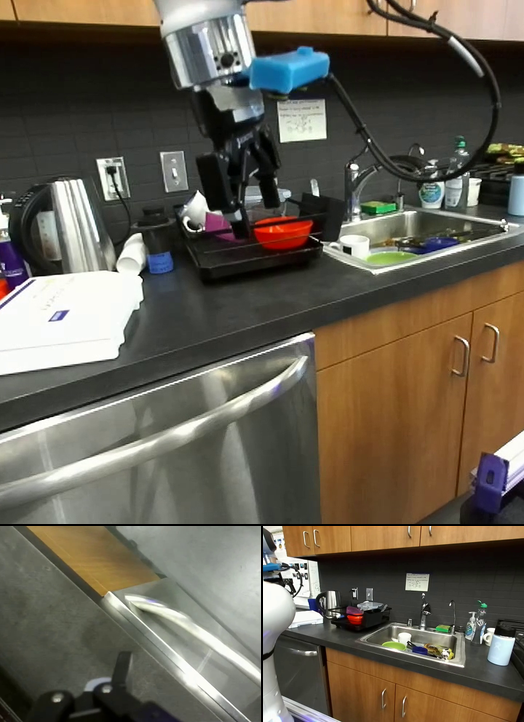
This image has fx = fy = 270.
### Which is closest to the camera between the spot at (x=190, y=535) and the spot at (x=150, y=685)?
the spot at (x=150, y=685)

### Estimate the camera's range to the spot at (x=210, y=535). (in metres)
1.159 meters

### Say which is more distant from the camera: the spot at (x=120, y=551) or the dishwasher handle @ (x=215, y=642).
the spot at (x=120, y=551)

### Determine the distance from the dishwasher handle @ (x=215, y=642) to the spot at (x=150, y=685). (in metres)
0.126 meters

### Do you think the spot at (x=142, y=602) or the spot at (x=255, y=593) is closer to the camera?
the spot at (x=142, y=602)

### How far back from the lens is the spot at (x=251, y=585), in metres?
1.157 meters

